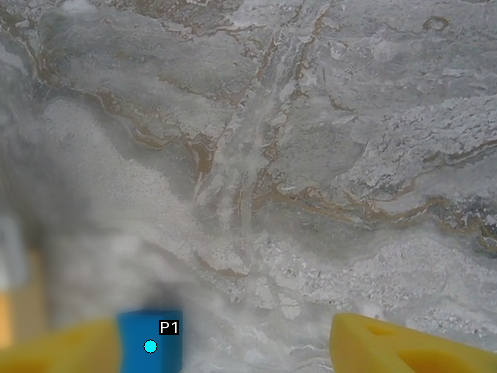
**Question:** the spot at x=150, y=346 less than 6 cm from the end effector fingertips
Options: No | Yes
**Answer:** No

